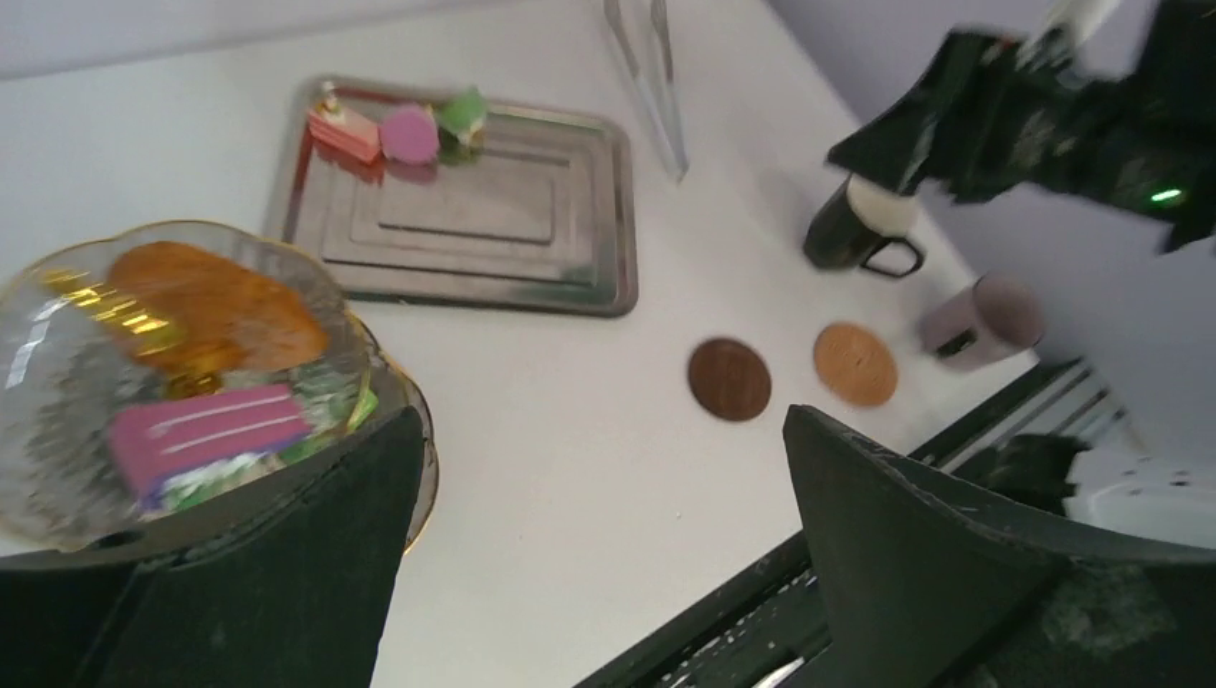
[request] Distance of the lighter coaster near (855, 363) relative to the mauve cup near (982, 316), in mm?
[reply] 140 mm
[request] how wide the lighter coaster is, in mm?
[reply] 103 mm
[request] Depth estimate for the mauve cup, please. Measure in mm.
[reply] 653 mm
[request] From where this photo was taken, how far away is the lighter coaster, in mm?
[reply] 675 mm
